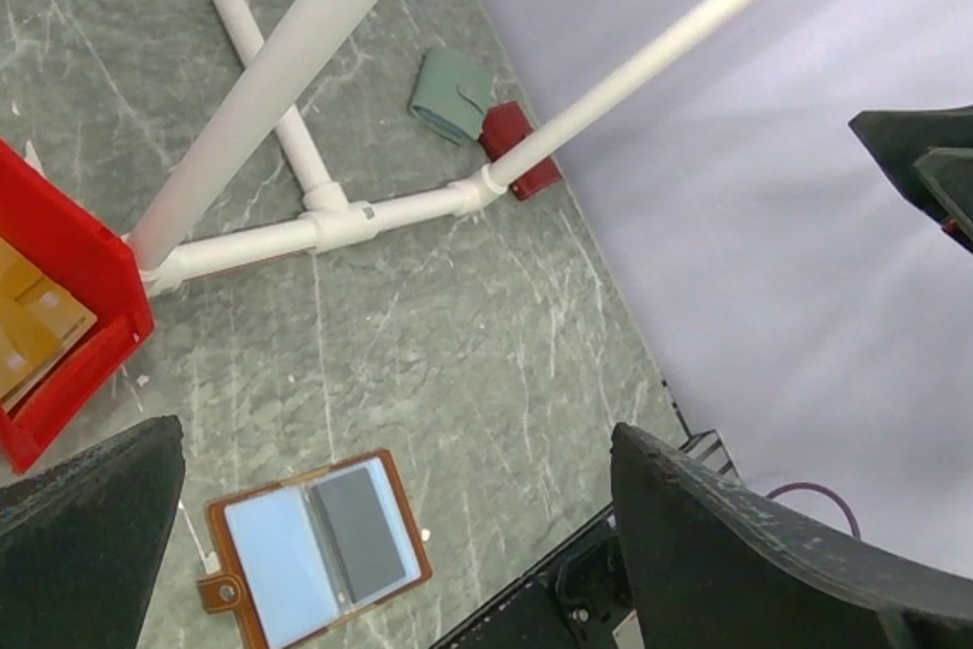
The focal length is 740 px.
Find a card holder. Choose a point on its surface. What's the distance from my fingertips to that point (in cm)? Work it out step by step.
Where the fingertips would meet: at (393, 437), depth ≈ 14.9 cm
Card holder: at (316, 534), depth ≈ 51.4 cm
Ahead = object depth - fingertip depth = 51.4 - 14.9 = 36.5 cm
Right of the fingertips ≈ -6.8 cm
Down from the fingertips ≈ 11.1 cm
Straight-line distance = √(ahead² + right² + down²) = √(36.5² + (-6.8)² + 11.1²) = 38.8 cm
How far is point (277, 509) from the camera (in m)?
0.501
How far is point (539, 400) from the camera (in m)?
0.728
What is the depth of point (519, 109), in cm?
84.9
